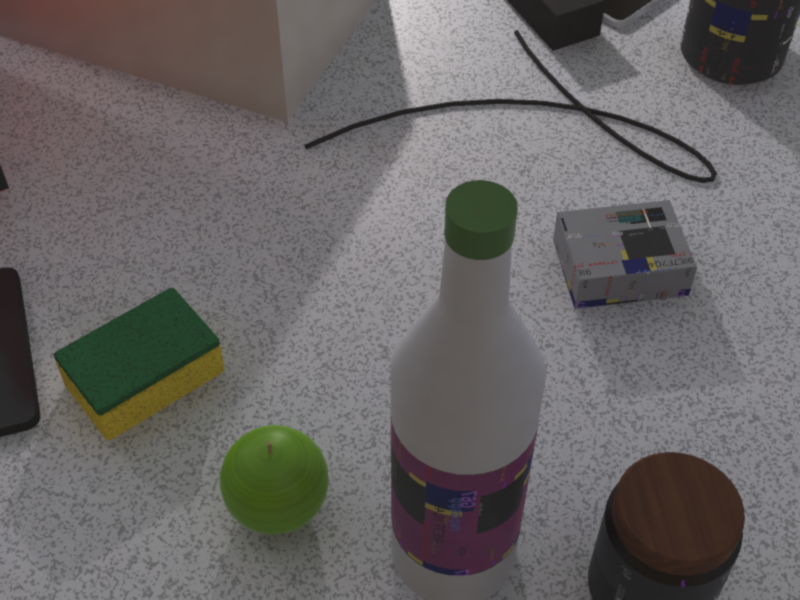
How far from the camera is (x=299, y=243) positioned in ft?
2.887

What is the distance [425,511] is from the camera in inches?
24.47

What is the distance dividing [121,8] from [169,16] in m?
0.045

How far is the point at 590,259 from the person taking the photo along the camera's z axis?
82.8 centimetres

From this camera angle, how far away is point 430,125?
37.88 inches

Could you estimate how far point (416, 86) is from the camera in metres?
0.993

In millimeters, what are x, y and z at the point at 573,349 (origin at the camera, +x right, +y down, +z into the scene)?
(120, 34, 819)

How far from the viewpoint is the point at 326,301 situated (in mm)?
845

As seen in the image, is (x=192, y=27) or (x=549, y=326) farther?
(x=192, y=27)

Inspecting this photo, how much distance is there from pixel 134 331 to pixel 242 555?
168mm

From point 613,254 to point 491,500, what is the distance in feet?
0.924

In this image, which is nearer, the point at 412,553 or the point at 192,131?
the point at 412,553

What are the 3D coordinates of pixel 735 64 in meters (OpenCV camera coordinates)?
(0.276, -0.193, 0.972)

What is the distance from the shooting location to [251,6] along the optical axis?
0.886 m

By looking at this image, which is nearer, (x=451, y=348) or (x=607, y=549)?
(x=451, y=348)

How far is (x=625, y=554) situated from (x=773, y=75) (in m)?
0.523

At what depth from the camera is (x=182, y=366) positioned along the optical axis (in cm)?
76.8
